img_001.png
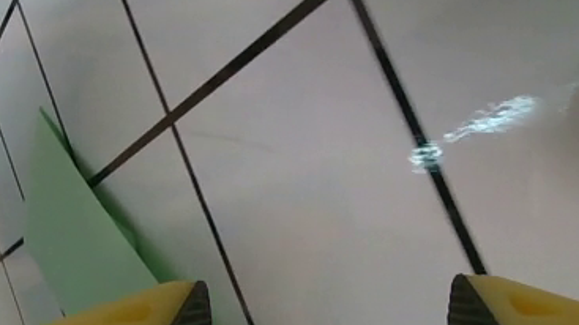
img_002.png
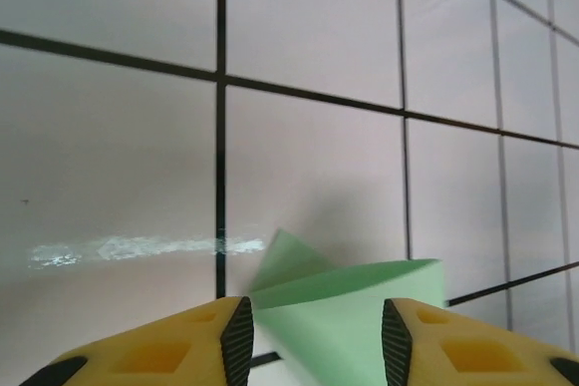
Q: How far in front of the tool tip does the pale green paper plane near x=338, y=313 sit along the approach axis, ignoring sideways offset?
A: 1.6 inches
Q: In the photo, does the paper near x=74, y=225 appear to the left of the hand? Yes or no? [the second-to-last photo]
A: yes
